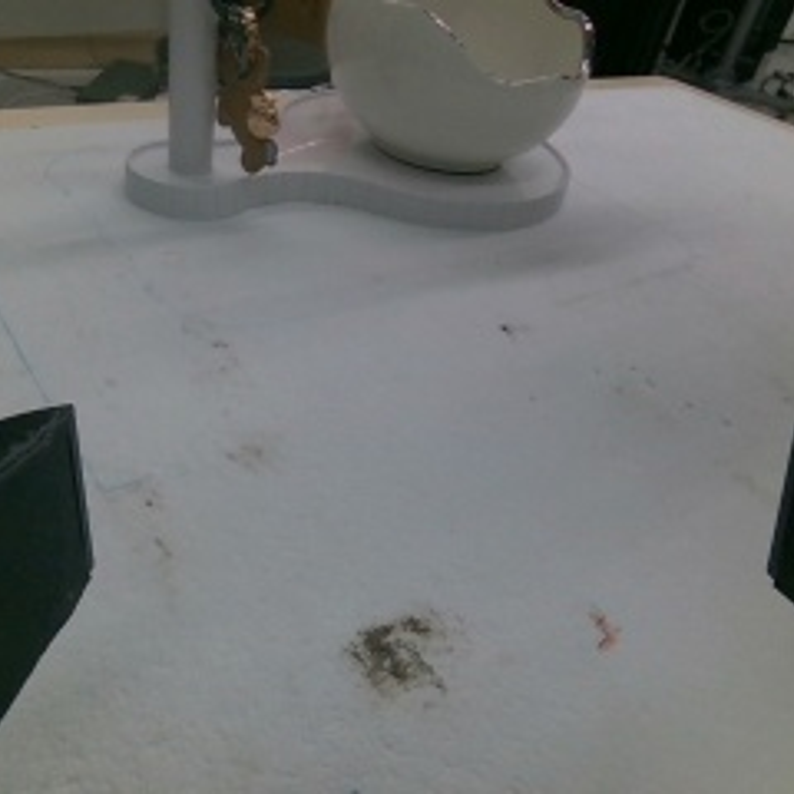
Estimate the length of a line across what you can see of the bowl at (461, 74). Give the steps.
Real span: about 11.8 cm
Opposite edges: (339, 86), (583, 86)
Apparent span = 583 - 339 = 244 px
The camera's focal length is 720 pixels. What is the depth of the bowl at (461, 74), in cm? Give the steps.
Distance = focal length * real span / apparent span = 720 * 11.8 / 244 = 34.8 cm
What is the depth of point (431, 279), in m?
0.312
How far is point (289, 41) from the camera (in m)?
1.292
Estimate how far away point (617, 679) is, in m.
0.173
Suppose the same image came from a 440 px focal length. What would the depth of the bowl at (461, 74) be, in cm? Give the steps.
Distance = focal length * real span / apparent span = 440 * 11.8 / 244 = 21.3 cm
